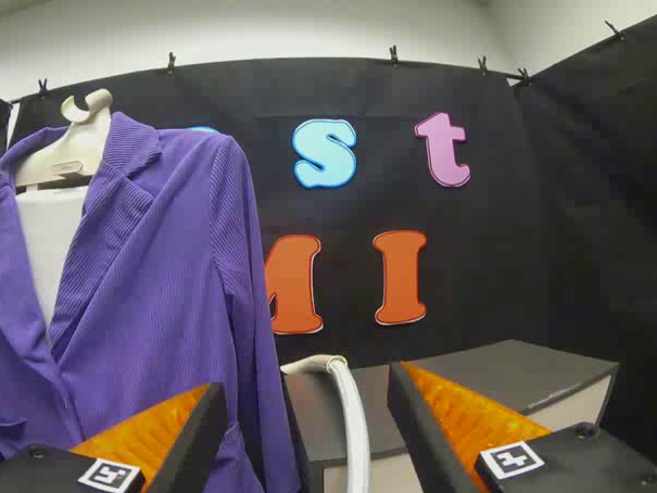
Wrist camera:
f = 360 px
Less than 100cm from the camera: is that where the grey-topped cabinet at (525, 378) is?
Yes.

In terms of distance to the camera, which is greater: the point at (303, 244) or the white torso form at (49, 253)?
The point at (303, 244) is deeper.

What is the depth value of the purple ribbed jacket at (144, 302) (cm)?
It's roughly 30.9cm from the lens.

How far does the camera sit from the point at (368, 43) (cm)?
Around 147.9cm.

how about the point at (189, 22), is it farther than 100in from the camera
No.

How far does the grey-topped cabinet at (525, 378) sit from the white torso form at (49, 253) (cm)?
Around 72.4cm, point to point.

